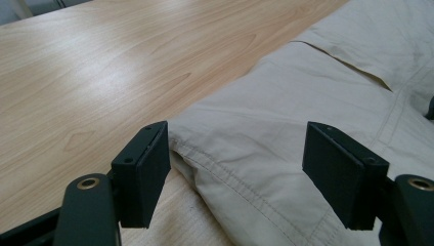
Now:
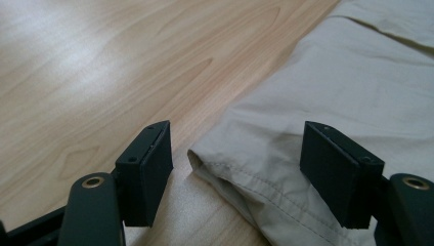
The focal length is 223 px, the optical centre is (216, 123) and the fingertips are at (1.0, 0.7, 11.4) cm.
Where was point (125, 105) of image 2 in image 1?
[118, 103]
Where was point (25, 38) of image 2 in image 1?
[54, 55]
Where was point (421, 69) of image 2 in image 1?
[355, 87]
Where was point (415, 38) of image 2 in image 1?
[355, 64]
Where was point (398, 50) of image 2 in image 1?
[341, 72]
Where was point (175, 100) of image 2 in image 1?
[156, 102]
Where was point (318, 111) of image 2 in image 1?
[260, 108]
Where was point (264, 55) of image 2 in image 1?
[233, 72]
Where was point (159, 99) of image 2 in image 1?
[144, 101]
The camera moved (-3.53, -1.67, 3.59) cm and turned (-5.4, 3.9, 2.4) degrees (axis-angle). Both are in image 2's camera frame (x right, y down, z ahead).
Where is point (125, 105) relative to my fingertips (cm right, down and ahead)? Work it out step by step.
Match in image 1: (118, 103)
Lens distortion: small
With the camera's turn undone = (118, 103) rotated by (5.4, -3.9, -2.4) degrees = (97, 85)
Shift in x = 97 − 125 = -28 px
Pixels from centre = 97 − 216 = -119 px
Depth = (focal length × move right − pixels from centre × move ahead) / shift = (223 × (-3.53) − (-119) × 3.59) / (-28) = (-787.19 − (-427.21)) / (-28) = -359.98 / (-28) = 12.9 cm
Right of the camera = (x − centre x) × depth / focal length = (125 − 216) × 12.9 / 223 = -5.3 cm
Down from the camera = (y − centre y) × depth / focal length = (105 − 123) × 12.9 / 223 = -1.0 cm
From the fingertips = (right, down, depth) − fingertips = (-5.3, -1.0, 12.9) − (1.0, 0.7, 11.4) = (-6.3, -1.7, 1.5) cm
Between the fingers? no
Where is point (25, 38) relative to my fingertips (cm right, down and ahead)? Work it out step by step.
Match in image 1: (54, 55)
Lens distortion: small
With the camera's turn undone = (54, 55) rotated by (5.4, -3.9, -2.4) degrees = (20, 35)
Shift in x = 20 − 25 = -5 px, too small to triangulate
Depth by eye ≈ 14.9 cm
Right of the camera ≈ -13.0 cm
Down from the camera ≈ -5.7 cm
From the fingertips = (right, down, depth) − fingertips = (-13.0, -5.7, 14.9) − (1.0, 0.7, 11.4) = (-14.0, -6.4, 3.5) cm
Between the fingers? no
